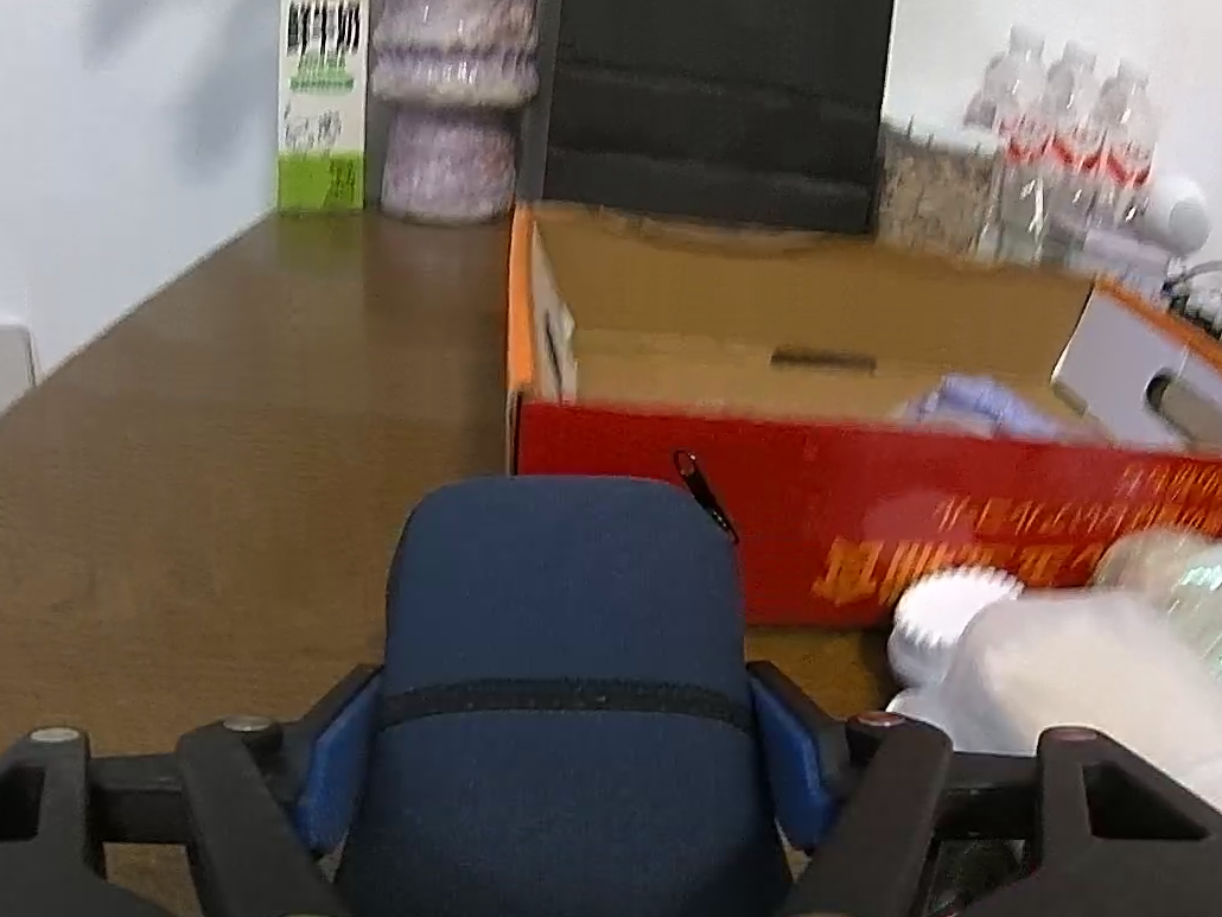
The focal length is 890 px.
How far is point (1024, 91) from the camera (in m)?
0.684
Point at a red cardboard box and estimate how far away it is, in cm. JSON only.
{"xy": [931, 500], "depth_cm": 23.5}
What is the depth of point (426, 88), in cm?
63.4
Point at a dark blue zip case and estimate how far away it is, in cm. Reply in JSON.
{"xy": [564, 618], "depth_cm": 12.2}
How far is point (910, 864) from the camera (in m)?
0.069
